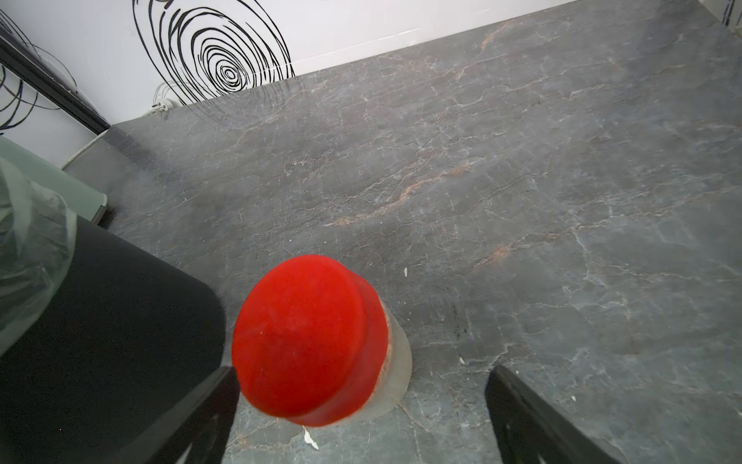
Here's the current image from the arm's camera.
> Exercise: find the lateral displacement from the fingertips to the lid located at (310,339).
That's 0.9 inches to the left.
> At what distance from the camera does the lid located at (310,339) appear?
4.2 inches, roughly.
